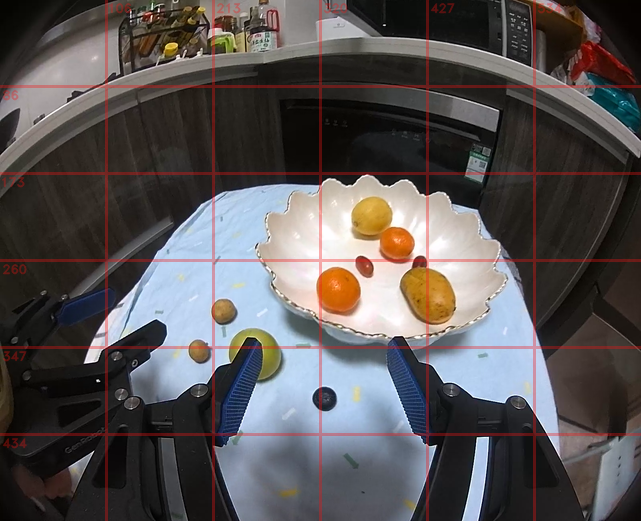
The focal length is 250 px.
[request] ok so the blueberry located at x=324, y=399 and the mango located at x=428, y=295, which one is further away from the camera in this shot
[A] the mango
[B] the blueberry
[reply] [A] the mango
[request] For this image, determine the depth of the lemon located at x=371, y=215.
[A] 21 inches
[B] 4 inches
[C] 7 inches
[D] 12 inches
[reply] [D] 12 inches
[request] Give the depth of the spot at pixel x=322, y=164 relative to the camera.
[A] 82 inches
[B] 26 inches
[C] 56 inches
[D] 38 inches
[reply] [B] 26 inches
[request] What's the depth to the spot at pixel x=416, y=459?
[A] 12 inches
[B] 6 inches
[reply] [B] 6 inches
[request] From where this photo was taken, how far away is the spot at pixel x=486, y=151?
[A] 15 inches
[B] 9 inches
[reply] [A] 15 inches
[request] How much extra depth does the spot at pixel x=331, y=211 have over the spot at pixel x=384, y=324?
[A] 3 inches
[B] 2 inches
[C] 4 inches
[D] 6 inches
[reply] [C] 4 inches
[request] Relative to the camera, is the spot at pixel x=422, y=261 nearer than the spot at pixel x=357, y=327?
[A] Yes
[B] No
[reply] [B] No
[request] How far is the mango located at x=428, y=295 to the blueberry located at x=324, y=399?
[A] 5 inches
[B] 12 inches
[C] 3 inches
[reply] [A] 5 inches
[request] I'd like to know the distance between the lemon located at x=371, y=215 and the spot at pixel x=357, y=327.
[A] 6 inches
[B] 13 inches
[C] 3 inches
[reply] [A] 6 inches
